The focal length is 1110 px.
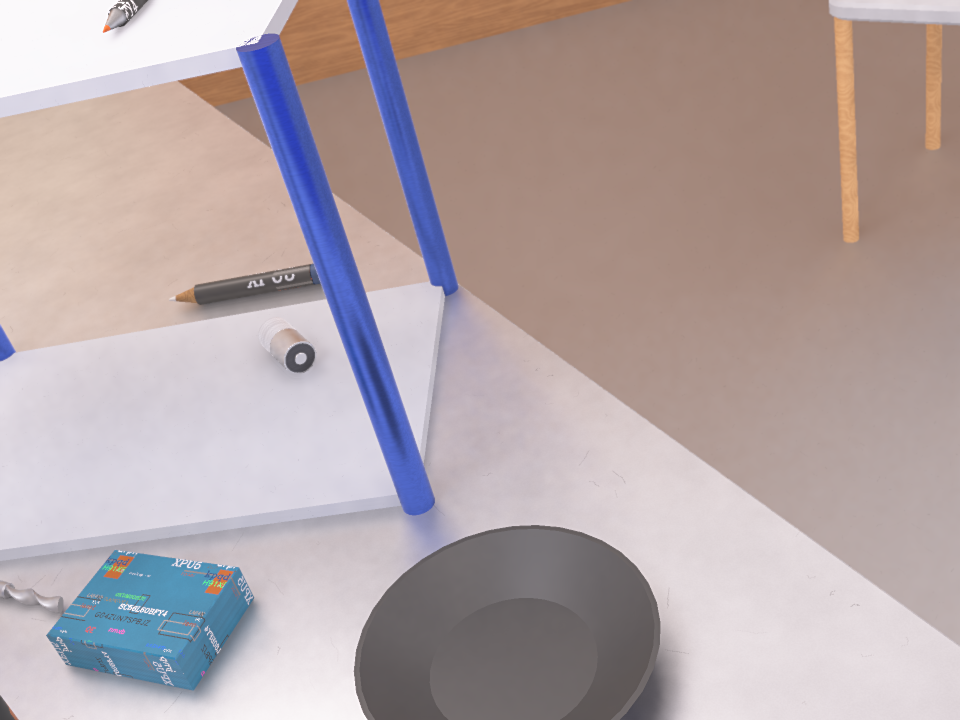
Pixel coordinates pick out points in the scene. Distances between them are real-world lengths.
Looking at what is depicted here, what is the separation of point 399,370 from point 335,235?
23.5 cm

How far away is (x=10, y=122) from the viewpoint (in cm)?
149.7

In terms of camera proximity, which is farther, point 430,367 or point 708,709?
point 430,367

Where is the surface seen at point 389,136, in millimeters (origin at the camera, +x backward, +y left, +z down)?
(-804, 66, -162)

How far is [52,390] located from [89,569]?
223 millimetres

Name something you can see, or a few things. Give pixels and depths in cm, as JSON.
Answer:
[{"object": "battery", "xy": [287, 345], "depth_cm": 80.5}, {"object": "marker", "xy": [250, 285], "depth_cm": 93.8}]

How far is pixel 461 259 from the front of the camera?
2349mm

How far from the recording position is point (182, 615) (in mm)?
613

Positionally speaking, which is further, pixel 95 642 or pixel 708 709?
pixel 95 642

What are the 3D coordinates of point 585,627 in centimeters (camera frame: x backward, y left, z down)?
(-57.3, -5.5, 13.8)

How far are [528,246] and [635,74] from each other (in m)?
0.857

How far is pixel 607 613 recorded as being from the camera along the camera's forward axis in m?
0.570

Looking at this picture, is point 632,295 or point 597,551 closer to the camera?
point 597,551

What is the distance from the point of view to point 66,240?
1.135m

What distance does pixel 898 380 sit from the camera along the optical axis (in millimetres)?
1732

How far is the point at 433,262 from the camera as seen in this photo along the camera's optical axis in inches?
33.90

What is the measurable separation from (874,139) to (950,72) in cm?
34.7

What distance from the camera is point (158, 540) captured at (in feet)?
2.343
